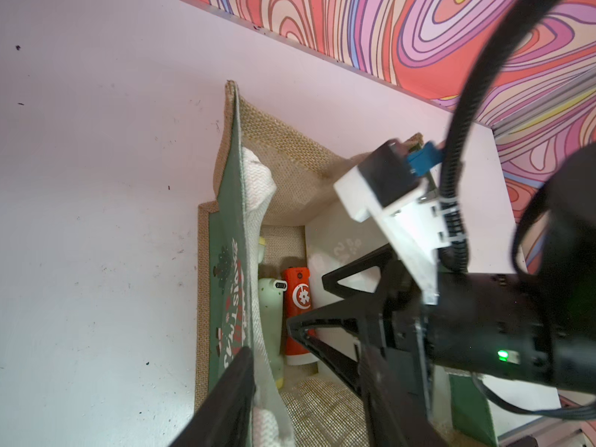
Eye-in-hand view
Relative to the camera, the spot at pixel (430, 33) sits at a depth of 511 millimeters.
The spot at pixel (190, 90) and the spot at pixel (160, 205) are 179 millimeters apart.
Between the spot at pixel (160, 205) and the spot at pixel (190, 90), the one more in the foreground is the spot at pixel (160, 205).
In camera coordinates, the spot at pixel (328, 422) has a depth of 230 millimeters.
Seen from the camera, of the spot at pixel (395, 24) and the spot at pixel (574, 334) the further one is the spot at pixel (395, 24).
